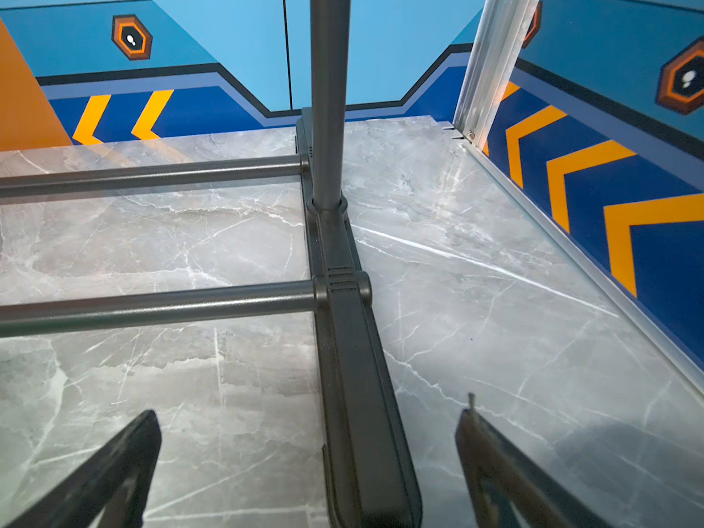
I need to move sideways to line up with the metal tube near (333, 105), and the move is 0.5in right.
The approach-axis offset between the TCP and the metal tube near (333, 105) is 5.6in.
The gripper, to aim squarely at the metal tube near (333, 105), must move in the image up.
